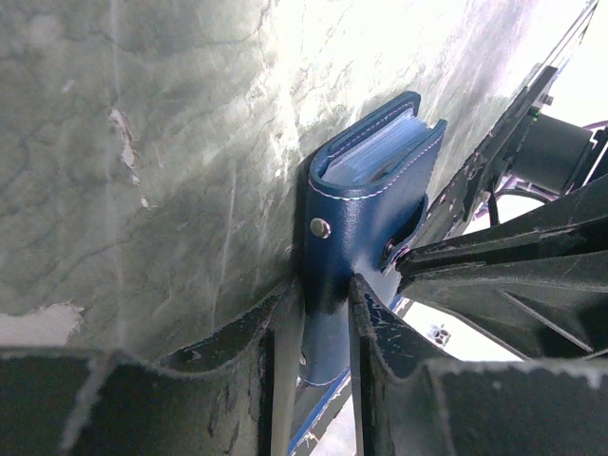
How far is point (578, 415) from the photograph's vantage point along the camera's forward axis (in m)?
0.029

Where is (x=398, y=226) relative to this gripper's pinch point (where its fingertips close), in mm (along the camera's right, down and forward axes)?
(30, -19, 7)

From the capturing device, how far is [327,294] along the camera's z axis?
145 mm

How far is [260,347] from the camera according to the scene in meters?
0.084

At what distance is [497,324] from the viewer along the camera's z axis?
0.167m

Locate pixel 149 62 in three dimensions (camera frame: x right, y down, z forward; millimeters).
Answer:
(-25, -27, 70)

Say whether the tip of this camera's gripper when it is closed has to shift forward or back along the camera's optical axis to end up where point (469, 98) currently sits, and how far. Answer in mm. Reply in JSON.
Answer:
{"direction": "forward", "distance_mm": 78}

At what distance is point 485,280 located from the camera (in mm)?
143

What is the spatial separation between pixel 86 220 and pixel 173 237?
0.021 meters

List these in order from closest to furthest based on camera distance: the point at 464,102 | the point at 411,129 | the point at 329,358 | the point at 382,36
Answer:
the point at 382,36, the point at 411,129, the point at 329,358, the point at 464,102

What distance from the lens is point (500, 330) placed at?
6.55 inches

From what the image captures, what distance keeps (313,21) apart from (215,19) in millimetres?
30

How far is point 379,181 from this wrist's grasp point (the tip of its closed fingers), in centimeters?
4.5

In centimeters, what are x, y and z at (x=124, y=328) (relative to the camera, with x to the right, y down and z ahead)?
(-3.9, 2.2, 9.4)

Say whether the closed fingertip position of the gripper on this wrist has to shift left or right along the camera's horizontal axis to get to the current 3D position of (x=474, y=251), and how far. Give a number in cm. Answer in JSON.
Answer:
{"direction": "right", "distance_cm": 5.9}

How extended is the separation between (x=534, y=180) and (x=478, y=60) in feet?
0.653

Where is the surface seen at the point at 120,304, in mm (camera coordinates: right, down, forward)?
(-38, 16, 90)

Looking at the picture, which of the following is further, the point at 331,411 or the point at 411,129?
the point at 331,411

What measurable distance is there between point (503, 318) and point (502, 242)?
3.6 centimetres

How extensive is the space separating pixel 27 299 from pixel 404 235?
0.129 metres

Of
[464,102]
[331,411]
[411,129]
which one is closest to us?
[411,129]

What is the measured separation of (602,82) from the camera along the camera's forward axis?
55.5cm

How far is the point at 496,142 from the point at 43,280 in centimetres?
33.3

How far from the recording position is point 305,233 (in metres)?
0.133

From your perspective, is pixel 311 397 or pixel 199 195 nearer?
pixel 199 195

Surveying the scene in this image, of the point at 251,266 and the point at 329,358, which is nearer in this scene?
the point at 251,266

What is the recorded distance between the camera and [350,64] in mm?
116
